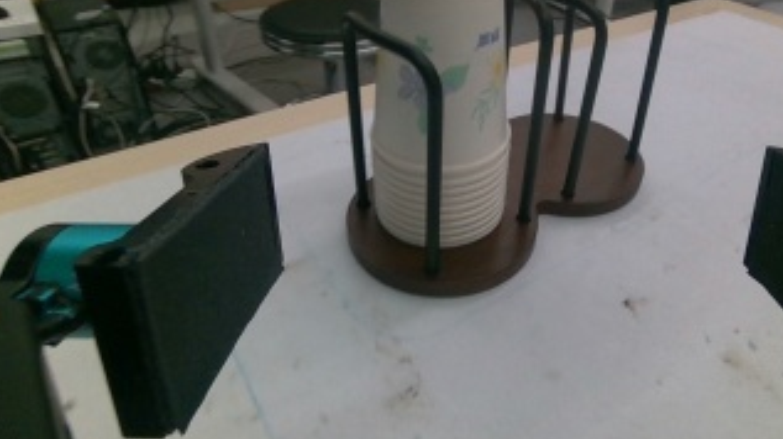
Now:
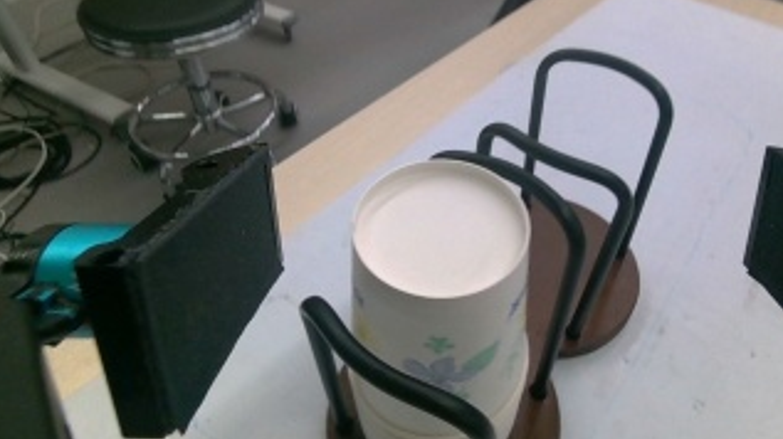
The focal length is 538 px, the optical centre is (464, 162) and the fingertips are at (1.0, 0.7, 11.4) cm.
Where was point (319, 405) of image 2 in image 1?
[350, 201]
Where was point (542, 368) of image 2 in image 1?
[524, 193]
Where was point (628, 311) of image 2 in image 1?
[626, 198]
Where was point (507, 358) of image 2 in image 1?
[478, 102]
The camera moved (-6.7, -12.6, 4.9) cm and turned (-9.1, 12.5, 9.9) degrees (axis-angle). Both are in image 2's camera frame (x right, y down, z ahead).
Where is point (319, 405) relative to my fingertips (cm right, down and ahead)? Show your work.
Same point in image 1: (350, 201)
Lens distortion: small
Corrected for the turn = (350, 201) rotated by (9.1, -12.5, -9.9) degrees = (222, 146)
Shift in y = 146 − 405 = -259 px
Pixels from centre = 146 − 162 = -16 px
Depth = (focal length × move down − pixels from centre × move ahead) ÷ shift = (538 × (-12.6) − (-16) × 4.9) ÷ (-259) = (-6778.8 − (-78.4)) ÷ (-259) = -6700.4 ÷ (-259) = 25.9 cm
Right of the camera = (x − centre x) × depth ÷ focal length = (319 − 464) × 25.9 ÷ 538 = -7.0 cm
Down from the camera = (y − centre y) × depth ÷ focal length = (405 − 162) × 25.9 ÷ 538 = 11.7 cm
From the fingertips = (right, down, depth) − fingertips = (-7.0, 11.7, 25.9) − (1.0, 0.7, 11.4) = (-8.0, 11.0, 14.5) cm
Is that point where the fingertips would close? no
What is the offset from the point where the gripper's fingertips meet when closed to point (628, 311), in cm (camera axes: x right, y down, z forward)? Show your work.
Same point in image 1: (626, 198)
Lens distortion: small
Corrected for the turn = (626, 198) rotated by (9.1, -12.5, -9.9) degrees = (501, 95)
Shift in y = 95 − 311 = -216 px
Pixels from centre = 95 − 162 = -67 px
Depth = (focal length × move down − pixels from centre × move ahead) ÷ shift = (538 × (-12.6) − (-67) × 4.9) ÷ (-216) = (-6778.8 − (-328.3)) ÷ (-216) = -6450.5 ÷ (-216) = 29.9 cm
Right of the camera = (x − centre x) × depth ÷ focal length = (628 − 464) × 29.9 ÷ 538 = 9.1 cm
Down from the camera = (y − centre y) × depth ÷ focal length = (311 − 162) × 29.9 ÷ 538 = 8.3 cm
From the fingertips = (right, down, depth) − fingertips = (9.1, 8.3, 29.9) − (1.0, 0.7, 11.4) = (8.1, 7.6, 18.5) cm
Is that point where the fingertips would close? no
